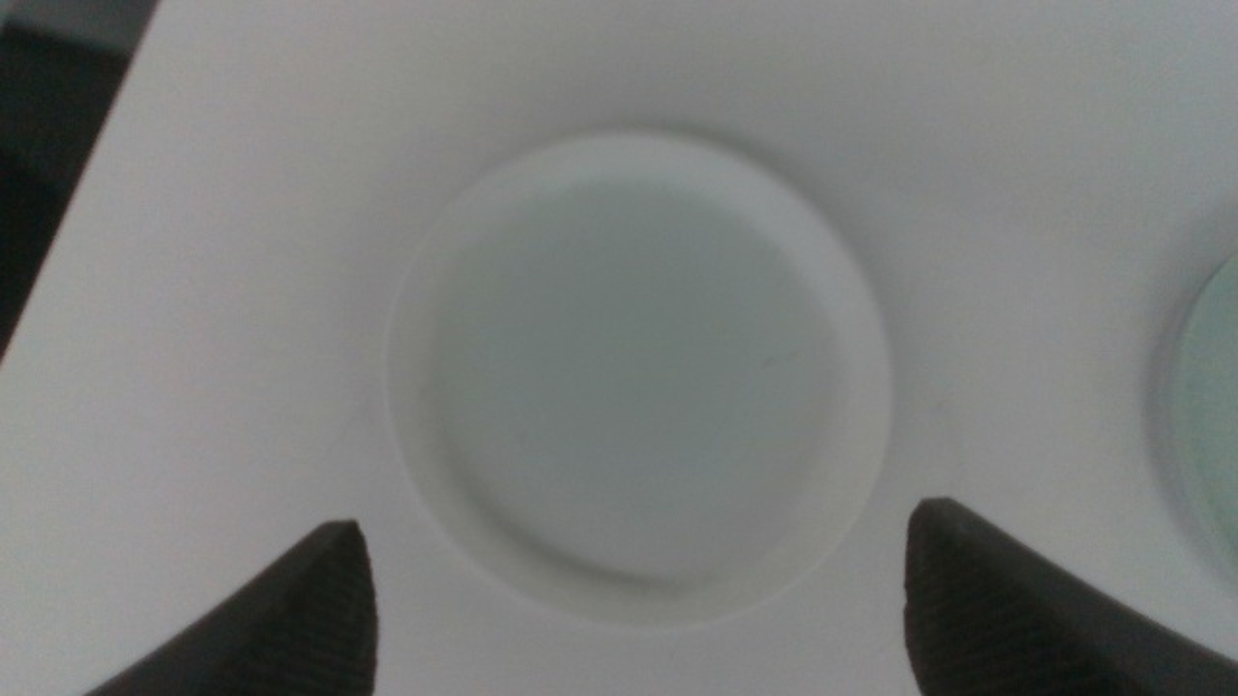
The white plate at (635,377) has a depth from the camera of 13.1 inches.
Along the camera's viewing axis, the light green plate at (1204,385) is 14.7 inches out.
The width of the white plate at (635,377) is 7.5 inches.
